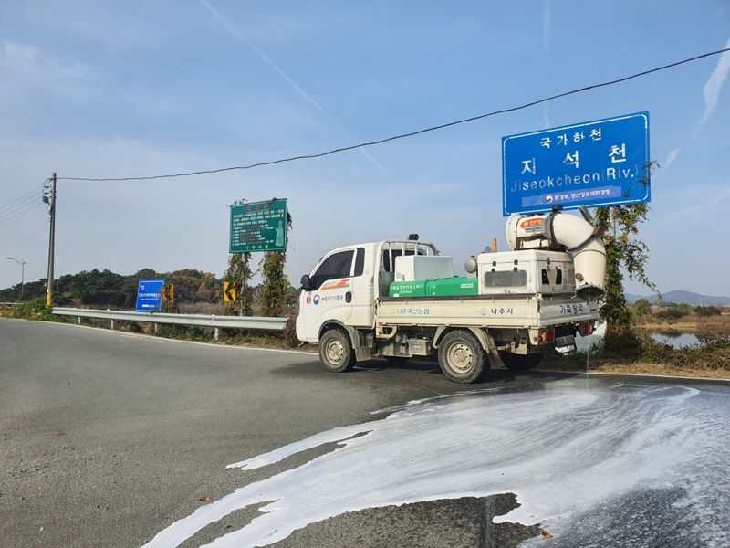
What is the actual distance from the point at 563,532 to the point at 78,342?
18223 mm

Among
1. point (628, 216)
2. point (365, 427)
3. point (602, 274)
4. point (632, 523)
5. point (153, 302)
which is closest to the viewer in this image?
point (632, 523)

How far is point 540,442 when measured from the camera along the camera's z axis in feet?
17.7

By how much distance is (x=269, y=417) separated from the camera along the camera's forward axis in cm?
689

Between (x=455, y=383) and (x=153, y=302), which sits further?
(x=153, y=302)

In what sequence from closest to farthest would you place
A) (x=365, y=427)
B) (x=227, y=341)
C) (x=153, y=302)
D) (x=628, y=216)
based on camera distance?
(x=365, y=427) < (x=628, y=216) < (x=227, y=341) < (x=153, y=302)

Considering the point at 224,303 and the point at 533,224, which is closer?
the point at 533,224

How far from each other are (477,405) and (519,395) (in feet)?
3.15

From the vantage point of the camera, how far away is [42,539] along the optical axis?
3.58 m

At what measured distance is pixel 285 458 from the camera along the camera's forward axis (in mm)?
5176

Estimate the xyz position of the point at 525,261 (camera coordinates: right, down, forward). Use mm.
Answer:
(2569, -198, 8695)

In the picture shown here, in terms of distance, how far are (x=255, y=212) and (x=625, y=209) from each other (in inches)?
503

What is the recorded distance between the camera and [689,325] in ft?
51.4

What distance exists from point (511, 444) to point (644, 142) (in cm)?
912

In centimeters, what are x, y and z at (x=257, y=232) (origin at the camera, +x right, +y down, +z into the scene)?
(-397, -154, 2009)

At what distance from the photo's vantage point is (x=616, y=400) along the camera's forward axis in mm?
7391

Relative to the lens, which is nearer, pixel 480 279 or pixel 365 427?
pixel 365 427

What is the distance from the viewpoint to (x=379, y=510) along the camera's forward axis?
3.86 meters

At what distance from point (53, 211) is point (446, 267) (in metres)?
37.9

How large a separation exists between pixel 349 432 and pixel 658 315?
48.5 ft

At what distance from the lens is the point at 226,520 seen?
3.77m

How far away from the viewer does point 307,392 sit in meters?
8.65

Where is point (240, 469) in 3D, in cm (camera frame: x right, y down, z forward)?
(-112, 176, 487)
